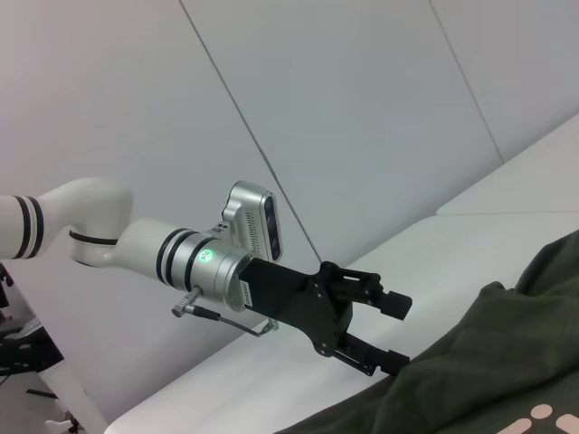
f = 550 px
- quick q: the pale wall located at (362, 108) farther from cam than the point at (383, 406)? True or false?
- True.
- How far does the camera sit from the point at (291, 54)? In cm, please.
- 86.9 centimetres.
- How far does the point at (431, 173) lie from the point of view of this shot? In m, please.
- 0.951 metres.
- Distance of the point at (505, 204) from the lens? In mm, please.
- 769 millimetres.
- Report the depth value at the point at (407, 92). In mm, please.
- 936 millimetres.
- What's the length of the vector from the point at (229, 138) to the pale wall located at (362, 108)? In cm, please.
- 23.2 centimetres.
